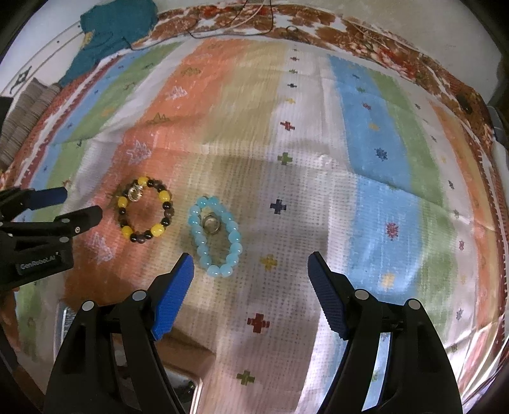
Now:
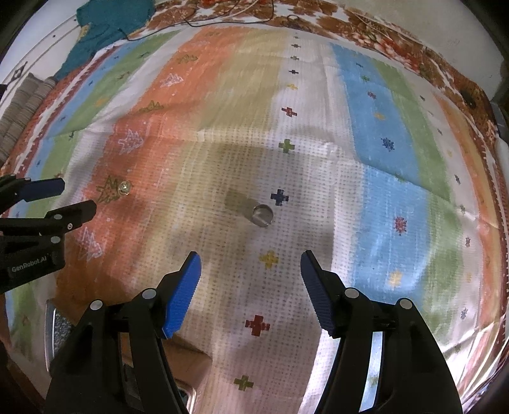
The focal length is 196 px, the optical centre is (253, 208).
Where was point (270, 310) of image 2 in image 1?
[270, 309]
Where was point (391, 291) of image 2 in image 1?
[384, 292]
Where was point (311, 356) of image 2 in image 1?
[308, 352]
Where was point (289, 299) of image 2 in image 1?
[287, 299]
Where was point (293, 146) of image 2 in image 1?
[290, 159]
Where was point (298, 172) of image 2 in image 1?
[296, 182]
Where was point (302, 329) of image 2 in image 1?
[299, 326]
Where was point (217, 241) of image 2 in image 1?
[222, 246]
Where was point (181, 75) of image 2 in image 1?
[185, 88]
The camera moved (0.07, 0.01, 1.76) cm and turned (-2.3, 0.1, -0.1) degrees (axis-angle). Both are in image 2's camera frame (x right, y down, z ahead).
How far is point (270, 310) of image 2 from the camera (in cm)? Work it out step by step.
In image 1: (270, 309)
Lens distortion: too large to triangulate
Estimated depth ≈ 14.4 cm
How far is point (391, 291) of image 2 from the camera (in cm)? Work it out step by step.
In image 1: (384, 292)
Lens distortion: too large to triangulate
Estimated depth ≈ 14.8 cm
